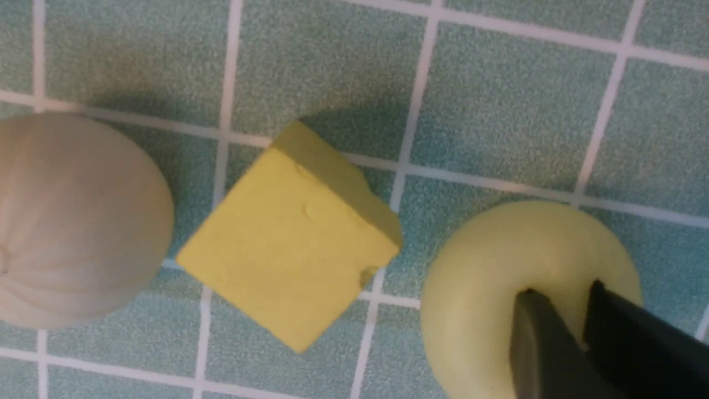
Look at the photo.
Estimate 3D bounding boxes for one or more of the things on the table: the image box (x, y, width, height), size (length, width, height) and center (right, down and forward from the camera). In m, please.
yellow cheese block: [176, 122, 227, 231], [0.035, 0.034, 0.035], [-0.013, 0.006, 0.121] m

